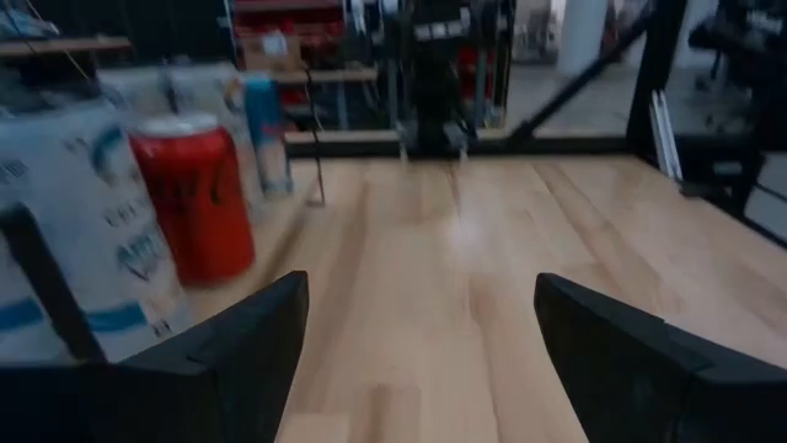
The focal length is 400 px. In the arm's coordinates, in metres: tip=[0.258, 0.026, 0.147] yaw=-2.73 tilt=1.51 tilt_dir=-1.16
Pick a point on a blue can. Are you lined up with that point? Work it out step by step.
Blue can: pixel (263, 106)
Where the gripper would land if it went straight down: below the image
Error right in the image ≈ -0.152 m
Error up in the image ≈ 0.348 m
Image right, in the arm's axes = (cos(yaw), sin(yaw)) = (cos(-2.73), sin(-2.73)) = (-0.916, -0.400)
Image up, in the arm's axes = (-sin(yaw), cos(yaw)) = (0.400, -0.916)
Move = error right × image right + error up × image up = -0.152 × (-0.916, -0.400) + 0.348 × (0.400, -0.916) = (0.278, -0.258) m
New position = tip + move = (0.258, 0.026) + (0.278, -0.258) = (0.536, -0.232) m
Length of the move = √(0.278² + (-0.258)²) = 0.379 m
Lined up (within 0.02 m)? 0.379 ≥ 0.02, so no
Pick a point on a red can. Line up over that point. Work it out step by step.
Red can: pixel (181, 143)
Where the gripper would land if it went straight down: below the image
Error right in the image ≈ -0.152 m
Error up in the image ≈ 0.168 m
Image right, in the arm's axes = (cos(yaw), sin(yaw)) = (cos(-2.73), sin(-2.73)) = (-0.916, -0.400)
Image up, in the arm's axes = (-sin(yaw), cos(yaw)) = (0.400, -0.916)
Move = error right × image right + error up × image up = -0.152 × (-0.916, -0.400) + 0.168 × (0.400, -0.916) = (0.206, -0.093) m
New position = tip + move = (0.258, 0.026) + (0.206, -0.093) = (0.464, -0.067) m
Length of the move = √(0.206² + (-0.093)²) = 0.226 m
Lined up before moving (within 0.02 m)? 0.226 ≥ 0.02, so no
